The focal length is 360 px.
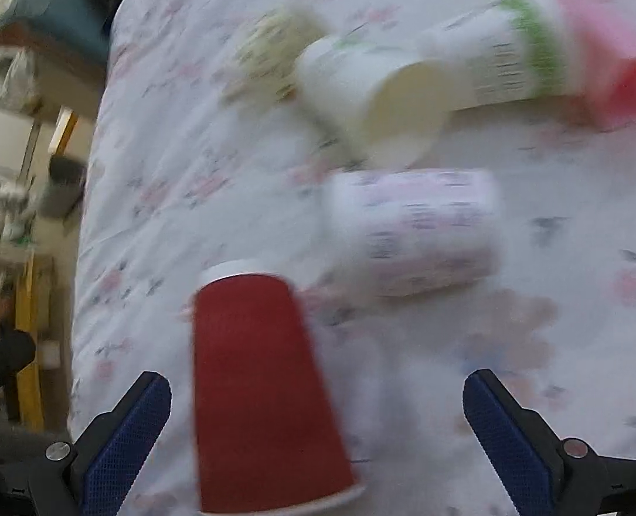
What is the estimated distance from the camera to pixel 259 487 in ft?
0.421

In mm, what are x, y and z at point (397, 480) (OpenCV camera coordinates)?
(44, 123, 169)

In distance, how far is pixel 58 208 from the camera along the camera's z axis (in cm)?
124.5

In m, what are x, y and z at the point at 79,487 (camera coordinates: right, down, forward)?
(-0.052, 0.049, 0.053)

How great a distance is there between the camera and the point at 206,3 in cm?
33.6

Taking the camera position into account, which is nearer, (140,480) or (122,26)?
(140,480)

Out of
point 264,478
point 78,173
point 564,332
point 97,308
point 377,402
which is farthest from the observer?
point 78,173

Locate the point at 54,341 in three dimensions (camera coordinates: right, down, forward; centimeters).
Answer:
(-115.3, 35.4, 124.1)

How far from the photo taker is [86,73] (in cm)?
43.0

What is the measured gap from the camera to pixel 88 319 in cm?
28.5

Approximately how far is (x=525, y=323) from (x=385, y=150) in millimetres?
119

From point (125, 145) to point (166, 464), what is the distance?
0.985 ft

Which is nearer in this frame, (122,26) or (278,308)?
(278,308)

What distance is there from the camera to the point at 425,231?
14.3 cm

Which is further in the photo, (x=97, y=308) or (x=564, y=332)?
(x=97, y=308)

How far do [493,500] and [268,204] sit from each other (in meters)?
0.230

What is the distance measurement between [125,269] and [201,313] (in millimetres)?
164

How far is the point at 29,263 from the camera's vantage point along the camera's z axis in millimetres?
1144

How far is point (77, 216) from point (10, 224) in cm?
84.2

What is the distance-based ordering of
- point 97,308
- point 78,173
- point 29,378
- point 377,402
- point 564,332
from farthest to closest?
point 78,173
point 29,378
point 97,308
point 377,402
point 564,332

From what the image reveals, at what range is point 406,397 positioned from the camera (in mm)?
182

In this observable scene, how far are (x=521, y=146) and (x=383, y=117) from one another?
0.089 m

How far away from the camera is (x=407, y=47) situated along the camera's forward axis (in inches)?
9.07
